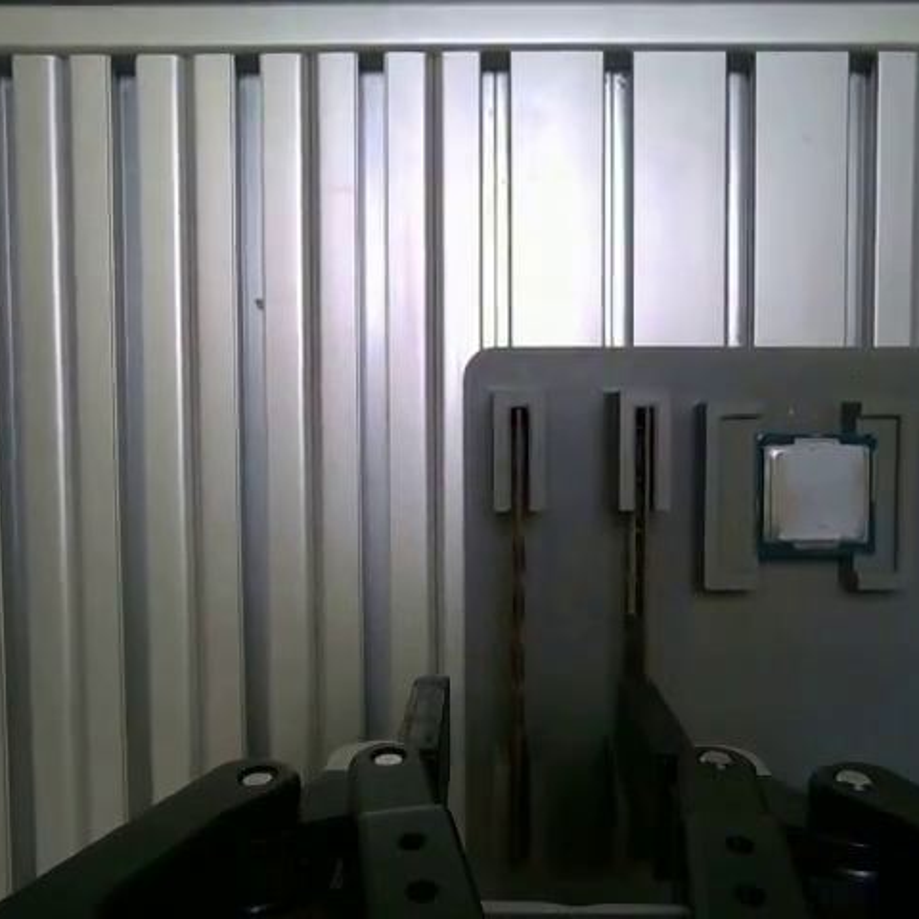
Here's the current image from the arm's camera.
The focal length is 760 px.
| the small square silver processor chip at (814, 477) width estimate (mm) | 33 |
